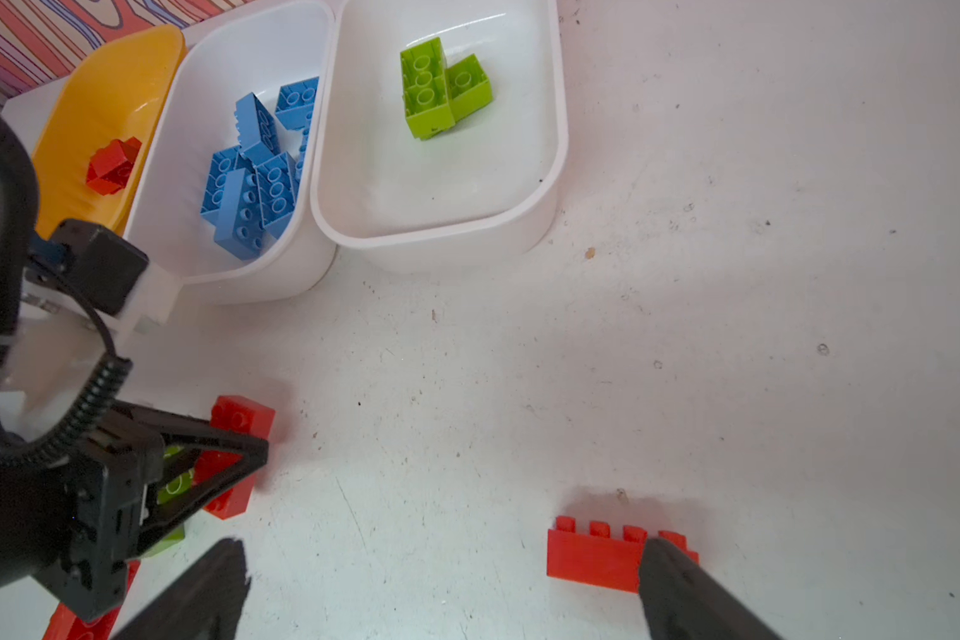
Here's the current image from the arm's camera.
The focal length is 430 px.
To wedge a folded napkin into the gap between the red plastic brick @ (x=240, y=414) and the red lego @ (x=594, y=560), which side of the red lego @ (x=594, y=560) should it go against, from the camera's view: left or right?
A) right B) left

B

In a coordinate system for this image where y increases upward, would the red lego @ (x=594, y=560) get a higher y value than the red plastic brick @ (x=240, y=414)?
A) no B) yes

A

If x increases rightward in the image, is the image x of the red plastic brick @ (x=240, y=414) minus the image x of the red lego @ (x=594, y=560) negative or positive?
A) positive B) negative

B

